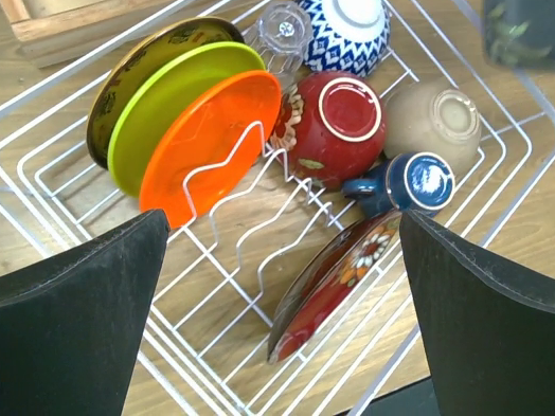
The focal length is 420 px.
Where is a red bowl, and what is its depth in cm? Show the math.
Position in the image: (345, 114)
Edges: (298, 84), (361, 173)
Apparent span = √((361 − 298)² + (173 − 84)²) = 109 px
True span ≈ 9.9 cm
Depth = focal length × true span / apparent span = 420 × 9.9 / 109 = 38.1 cm
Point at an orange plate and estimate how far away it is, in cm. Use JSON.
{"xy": [214, 142], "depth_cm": 32.2}
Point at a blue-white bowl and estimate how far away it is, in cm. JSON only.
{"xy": [345, 19], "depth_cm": 39.8}
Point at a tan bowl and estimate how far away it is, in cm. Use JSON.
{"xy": [435, 120], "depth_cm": 39.5}
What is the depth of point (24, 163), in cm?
35.4
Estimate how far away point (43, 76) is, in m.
0.372
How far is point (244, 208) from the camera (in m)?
0.403
